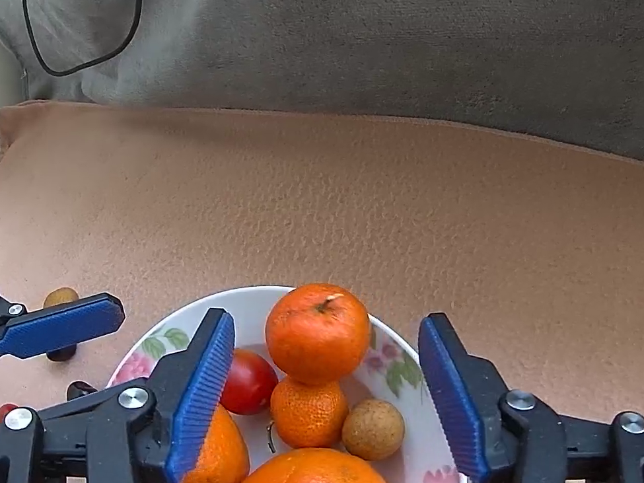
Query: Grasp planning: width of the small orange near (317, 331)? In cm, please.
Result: 3.9 centimeters
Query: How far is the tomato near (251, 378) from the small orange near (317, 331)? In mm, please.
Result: 49 millimeters
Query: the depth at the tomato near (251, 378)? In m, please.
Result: 0.167 meters
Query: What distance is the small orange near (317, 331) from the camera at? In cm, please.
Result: 14.2 centimeters
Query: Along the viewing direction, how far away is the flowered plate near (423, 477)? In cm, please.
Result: 13.3 centimeters
